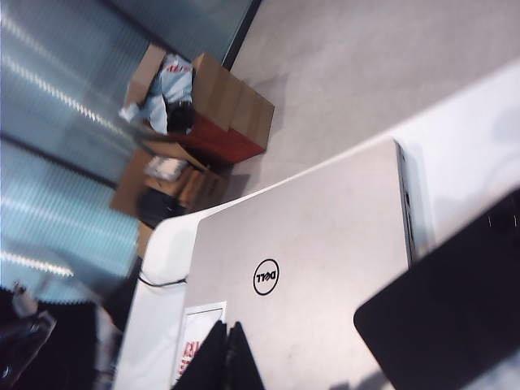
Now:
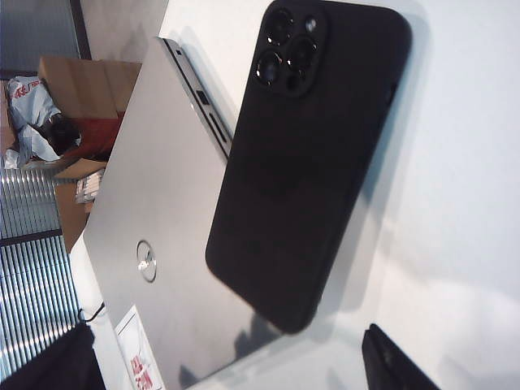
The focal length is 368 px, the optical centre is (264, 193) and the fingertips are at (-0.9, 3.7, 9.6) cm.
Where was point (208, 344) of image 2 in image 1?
[298, 373]
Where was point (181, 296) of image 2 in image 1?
[291, 322]
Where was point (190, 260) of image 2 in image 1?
[322, 302]
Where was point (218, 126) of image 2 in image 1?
[410, 225]
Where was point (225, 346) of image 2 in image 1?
[318, 385]
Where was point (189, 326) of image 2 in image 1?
[285, 349]
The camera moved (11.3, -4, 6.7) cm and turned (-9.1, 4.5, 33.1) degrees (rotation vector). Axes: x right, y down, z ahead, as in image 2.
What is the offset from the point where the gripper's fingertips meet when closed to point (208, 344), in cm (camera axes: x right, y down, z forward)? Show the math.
Match in image 1: (298, 373)
Lens distortion: small
With the camera's turn undone = (298, 373) rotated by (9.1, -4.5, -33.1) degrees = (340, 271)
Parallax in x = 340 - 208 = 132 px
Pixels from centre = 340 - 264 = 76 px
Depth = (focal length * move right - pixels from centre * move ahead) / parallax = (368 * 11.3 - 76 * 6.7) / 132 = (4158.4 - 509.2) / 132 = 3649.2 / 132 = 27.6 cm
Right of the camera: about -4.2 cm
Down from the camera: about 11.2 cm
From the fingertips = (right, down, depth) - fingertips = (-4.2, 11.2, 27.6) - (-0.9, 3.7, 9.6) = (-3.3, 7.5, 18.0) cm
Between the fingers? no
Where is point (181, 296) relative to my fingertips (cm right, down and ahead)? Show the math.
Match in image 1: (291, 322)
Lens distortion: small
With the camera's turn undone = (291, 322) rotated by (9.1, -4.5, -33.1) degrees = (310, 236)
Parallax in x = 310 - 181 = 129 px
Pixels from centre = 310 - 264 = 46 px
Depth = (focal length * move right - pixels from centre * move ahead) / parallax = (368 * 11.3 - 46 * 6.7) / 129 = (4158.4 - 308.2) / 129 = 3850.2 / 129 = 29.8 cm
Right of the camera = (x - centre x) * depth / focal length = (181 - 264) * 29.8 / 368 = -6.7 cm
Down from the camera = (y - centre y) * depth / focal length = (296 - 193) * 29.8 / 368 = 8.3 cm
From the fingertips = (right, down, depth) - fingertips = (-6.7, 8.3, 29.8) - (-0.9, 3.7, 9.6) = (-5.8, 4.6, 20.2) cm
Between the fingers? no
